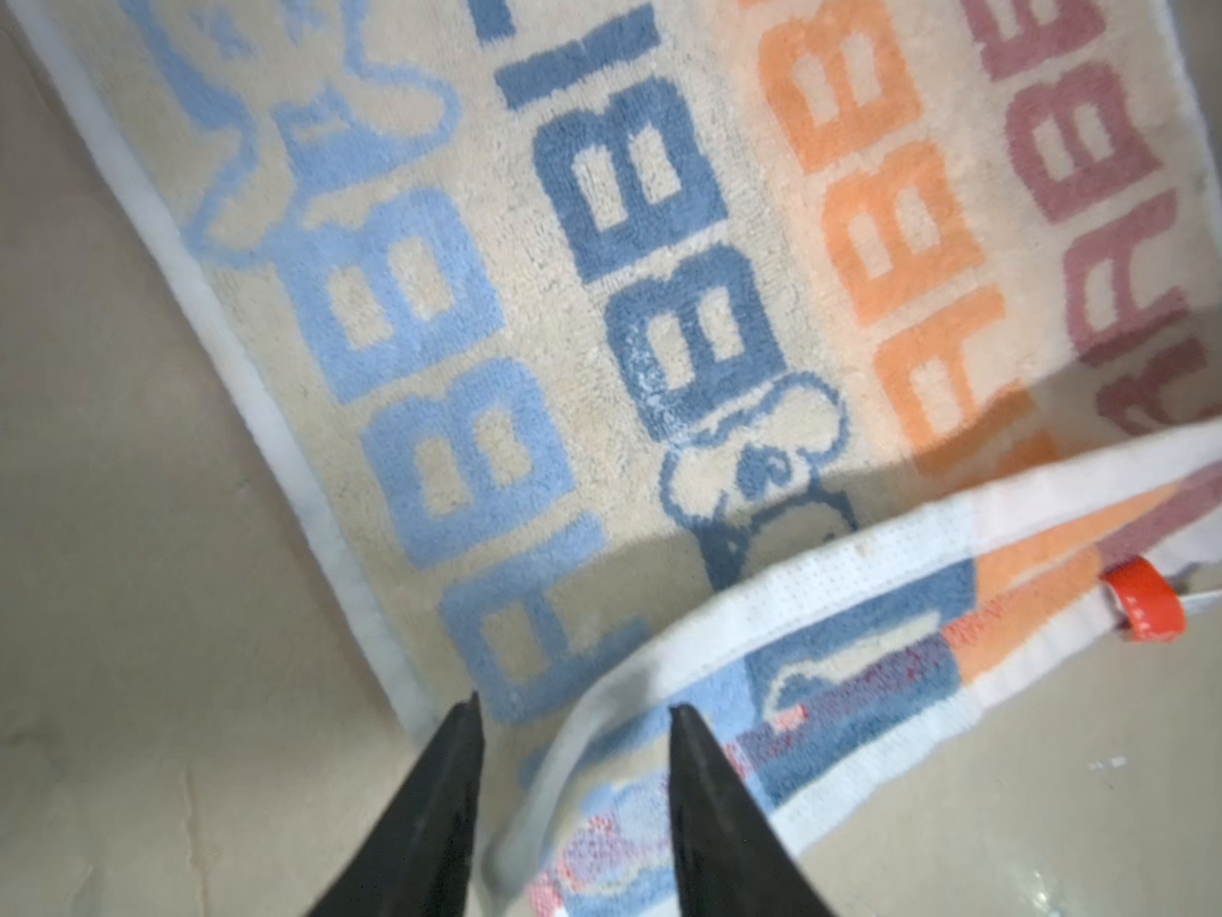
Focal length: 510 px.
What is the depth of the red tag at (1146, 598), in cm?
14.9
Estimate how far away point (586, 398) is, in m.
0.117
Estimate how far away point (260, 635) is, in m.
0.118
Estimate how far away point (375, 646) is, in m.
0.122
